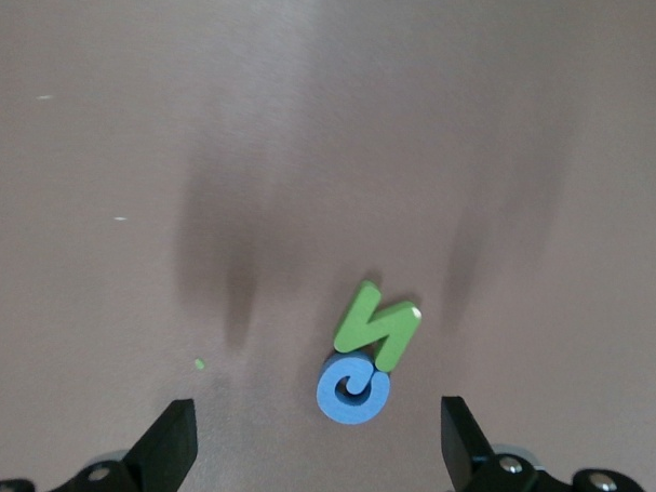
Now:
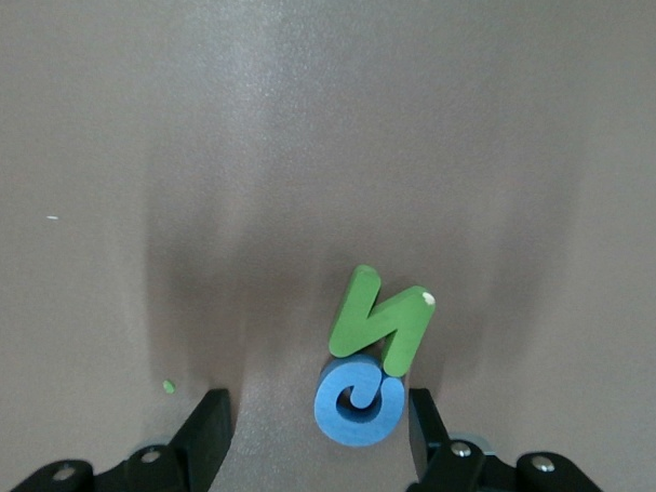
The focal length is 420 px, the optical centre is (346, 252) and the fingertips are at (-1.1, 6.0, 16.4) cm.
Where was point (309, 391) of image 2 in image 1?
[313, 377]
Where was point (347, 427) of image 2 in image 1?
[341, 408]
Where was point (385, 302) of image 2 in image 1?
[382, 311]
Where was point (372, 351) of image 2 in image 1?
[367, 350]
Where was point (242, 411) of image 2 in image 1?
[256, 389]
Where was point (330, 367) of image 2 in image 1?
[332, 359]
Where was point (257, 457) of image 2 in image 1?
[265, 427]
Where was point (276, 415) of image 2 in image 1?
[283, 395]
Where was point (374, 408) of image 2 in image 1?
[364, 394]
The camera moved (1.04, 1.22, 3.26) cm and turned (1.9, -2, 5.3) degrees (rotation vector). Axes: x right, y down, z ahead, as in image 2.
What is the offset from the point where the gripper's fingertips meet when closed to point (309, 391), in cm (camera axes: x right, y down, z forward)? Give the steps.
Match in image 1: (313, 377)
Lens distortion: small
Without the rotation = (313, 377) rotated by (-1.9, 2, -5.3) degrees = (340, 394)
Parallax in x = 340 - 309 = 31 px
Pixels from centre = 340 - 346 = -6 px
Depth = (focal length · move right - pixels from centre · move ahead) / parallax = (420 · 1.04 - (-6) · 3.26) / 31 = (436.8 - (-19.56)) / 31 = 456.36 / 31 = 14.7 cm
Right of the camera = (x - centre x) · depth / focal length = (309 - 346) · 14.7 / 420 = -1.3 cm
Down from the camera = (y - centre y) · depth / focal length = (391 - 252) · 14.7 / 420 = 4.9 cm
From the fingertips = (right, down, depth) - fingertips = (-1.3, 4.9, 14.7) - (-1.1, 6.0, 16.4) = (-0.2, -1.1, -1.7) cm
Between the fingers? maybe
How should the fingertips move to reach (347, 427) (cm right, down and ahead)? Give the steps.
Match in image 1: (341, 408)
Lens distortion: small
Without the rotation = (341, 408) rotated by (-1.9, 2, -5.3) degrees = (371, 423)
Parallax in x = 371 - 347 = 24 px
Pixels from centre = 371 - 346 = 25 px
Depth = (focal length · move right - pixels from centre · move ahead) / parallax = (420 · 1.04 - 25 · 3.26) / 24 = (436.8 - 81.5) / 24 = 355.3 / 24 = 14.8 cm
Right of the camera = (x - centre x) · depth / focal length = (347 - 346) · 14.8 / 420 = 0.0 cm
Down from the camera = (y - centre y) · depth / focal length = (427 - 252) · 14.8 / 420 = 6.2 cm
From the fingertips = (right, down, depth) - fingertips = (0.0, 6.2, 14.8) - (-1.1, 6.0, 16.4) = (1.1, 0.2, -1.6) cm
Between the fingers? yes
